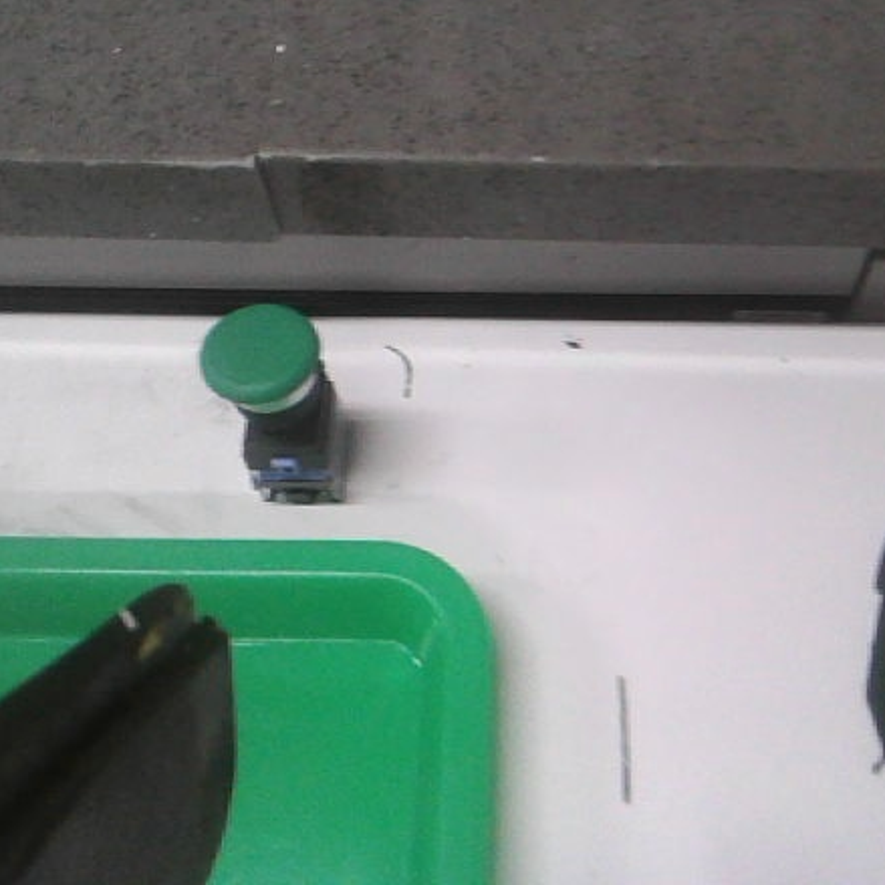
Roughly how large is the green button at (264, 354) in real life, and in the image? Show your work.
Actual size ≈ 3.7 cm
Edge pixels: (200, 354), (319, 354)
Apparent size = 319 - 200 = 119 px
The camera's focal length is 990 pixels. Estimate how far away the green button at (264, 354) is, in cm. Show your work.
Depth = focal length · actual size / apparent size = 990 · 3.7 / 119 = 30.8 cm
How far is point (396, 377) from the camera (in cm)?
39.8
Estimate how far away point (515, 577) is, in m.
0.35
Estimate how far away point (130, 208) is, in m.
0.35
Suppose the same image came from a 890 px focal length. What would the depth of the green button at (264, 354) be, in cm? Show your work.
Depth = focal length · actual size / apparent size = 890 · 3.7 / 119 = 27.7 cm
